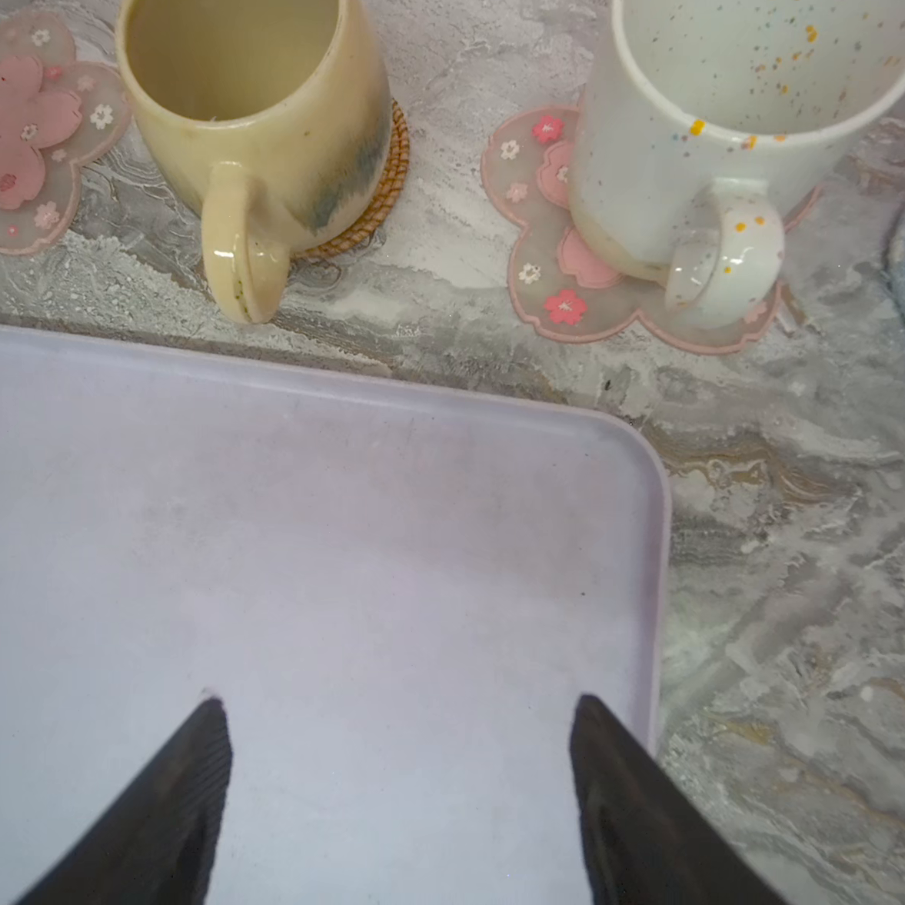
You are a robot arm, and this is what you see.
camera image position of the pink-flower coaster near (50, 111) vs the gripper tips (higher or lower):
Higher
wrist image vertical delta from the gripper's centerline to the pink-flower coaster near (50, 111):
4.4 inches up
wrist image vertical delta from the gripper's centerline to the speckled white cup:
4.6 inches up
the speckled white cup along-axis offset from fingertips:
7.6 inches
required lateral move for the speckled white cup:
Right
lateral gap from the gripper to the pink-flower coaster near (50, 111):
8.0 inches left
